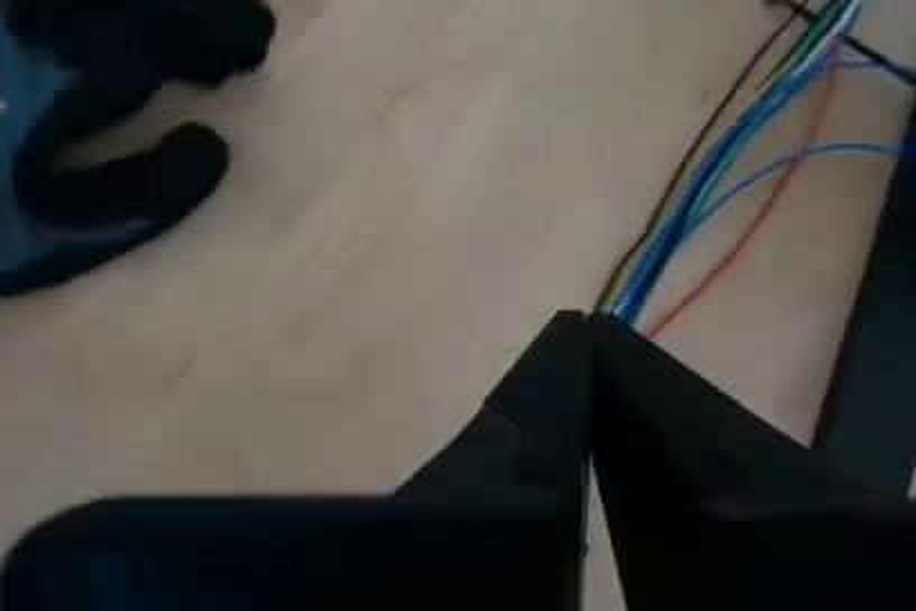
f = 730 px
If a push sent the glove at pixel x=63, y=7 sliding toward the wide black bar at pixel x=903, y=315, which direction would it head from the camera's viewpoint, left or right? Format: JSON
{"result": "right"}
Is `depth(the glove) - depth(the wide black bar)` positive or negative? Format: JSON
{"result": "negative"}
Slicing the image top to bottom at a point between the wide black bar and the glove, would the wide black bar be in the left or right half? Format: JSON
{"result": "right"}
